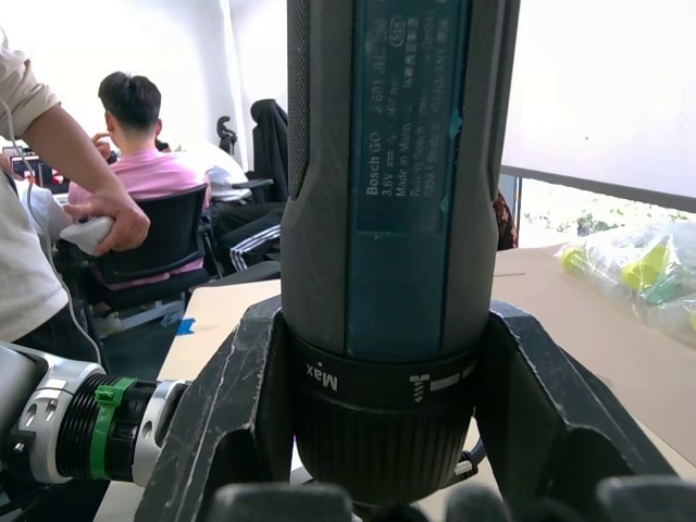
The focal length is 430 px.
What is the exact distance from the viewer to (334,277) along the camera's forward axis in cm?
6.7

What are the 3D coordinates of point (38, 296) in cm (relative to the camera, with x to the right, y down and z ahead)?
(-50.3, 6.4, 69.3)

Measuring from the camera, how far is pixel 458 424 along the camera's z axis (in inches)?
3.05

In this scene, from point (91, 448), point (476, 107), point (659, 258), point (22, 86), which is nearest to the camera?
point (476, 107)

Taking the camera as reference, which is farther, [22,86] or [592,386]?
[22,86]

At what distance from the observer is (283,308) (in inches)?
3.05

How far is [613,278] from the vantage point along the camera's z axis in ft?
1.602

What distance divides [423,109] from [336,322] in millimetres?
35

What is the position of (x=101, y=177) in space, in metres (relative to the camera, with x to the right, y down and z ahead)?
(-0.434, -0.142, 0.755)

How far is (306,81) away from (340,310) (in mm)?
35

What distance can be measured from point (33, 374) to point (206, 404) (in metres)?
0.257

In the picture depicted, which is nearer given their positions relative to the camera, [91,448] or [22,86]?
[91,448]

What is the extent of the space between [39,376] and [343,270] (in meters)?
0.272

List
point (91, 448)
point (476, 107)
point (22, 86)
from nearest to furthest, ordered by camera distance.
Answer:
1. point (476, 107)
2. point (91, 448)
3. point (22, 86)

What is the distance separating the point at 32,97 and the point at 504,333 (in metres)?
0.846

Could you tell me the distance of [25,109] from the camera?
675mm

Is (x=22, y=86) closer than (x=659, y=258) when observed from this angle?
No

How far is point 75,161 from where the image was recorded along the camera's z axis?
730 mm

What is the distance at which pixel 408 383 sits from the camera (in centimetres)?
6.9

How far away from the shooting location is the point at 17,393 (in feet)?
0.789

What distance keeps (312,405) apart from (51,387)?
0.243 metres

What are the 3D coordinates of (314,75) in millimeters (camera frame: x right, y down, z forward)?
(-4, -26, 61)

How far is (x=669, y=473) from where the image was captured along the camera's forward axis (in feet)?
0.174
